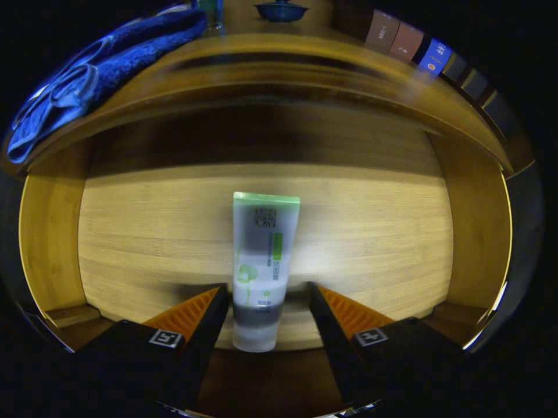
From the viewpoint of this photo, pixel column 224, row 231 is 0.154 meters away.
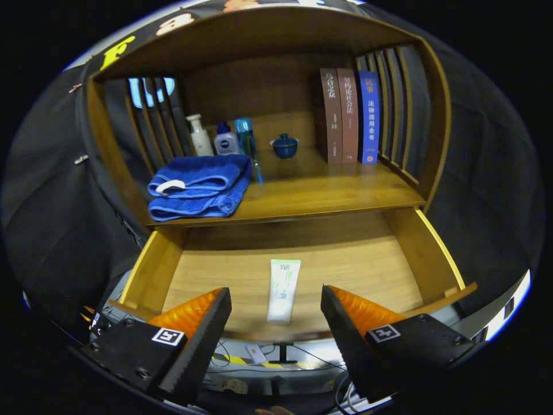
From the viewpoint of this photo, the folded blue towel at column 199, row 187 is 0.305 meters away.
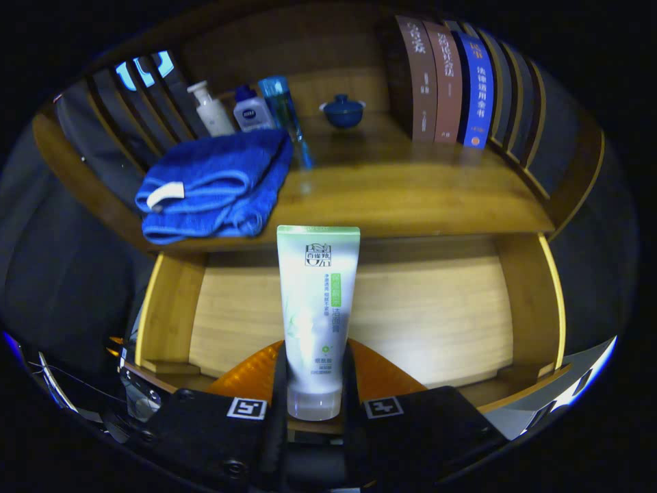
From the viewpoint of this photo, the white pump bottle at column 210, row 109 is 0.257 meters away.
